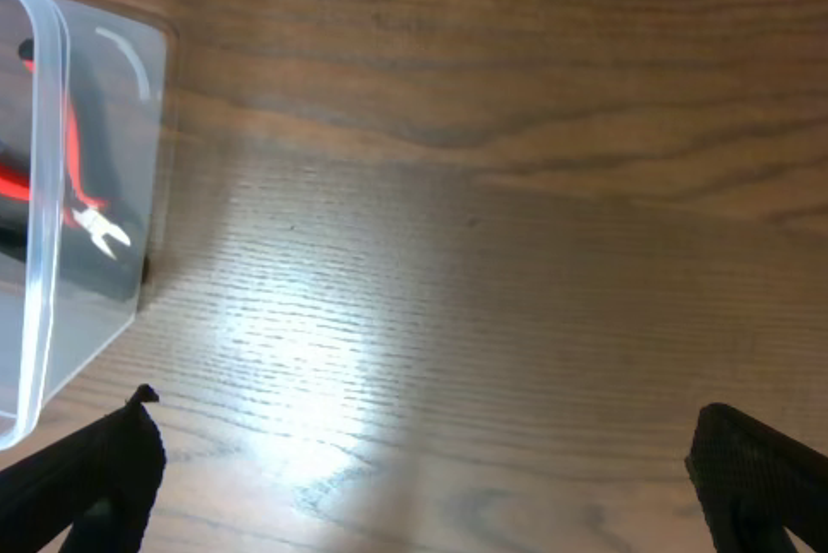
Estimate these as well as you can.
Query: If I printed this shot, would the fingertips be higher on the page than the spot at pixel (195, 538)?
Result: Yes
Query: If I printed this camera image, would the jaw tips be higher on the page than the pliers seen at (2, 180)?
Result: No
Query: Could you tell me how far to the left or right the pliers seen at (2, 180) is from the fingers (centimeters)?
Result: Left: 21.7 centimeters
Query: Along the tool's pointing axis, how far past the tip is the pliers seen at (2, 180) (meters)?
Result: Approx. 0.199 meters
